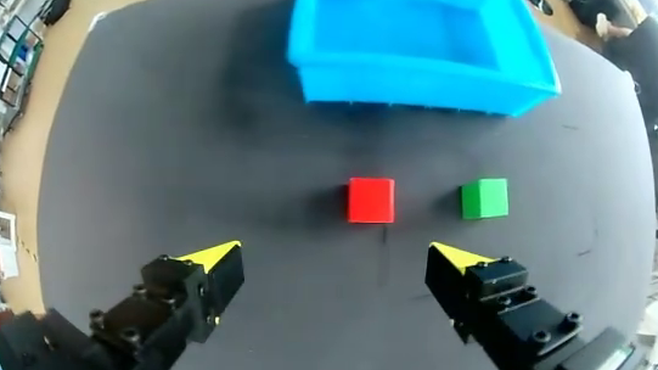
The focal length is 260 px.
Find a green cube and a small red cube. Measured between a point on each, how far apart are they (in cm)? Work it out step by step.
Green cube: pixel (485, 196), depth ≈ 16.7 cm
Small red cube: pixel (372, 195), depth ≈ 16.9 cm
Offset across the image ≈ 8.9 cm
Depth offset = 16.9 - 16.7 = 0.2 cm
Distance = √(offset across the image² + depth offset²) = √(8.9² + 0.2²) = 8.9 cm
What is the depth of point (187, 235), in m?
0.185
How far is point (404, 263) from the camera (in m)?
0.182
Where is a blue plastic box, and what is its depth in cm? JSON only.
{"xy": [399, 24], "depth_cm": 23.8}
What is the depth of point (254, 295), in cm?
17.3
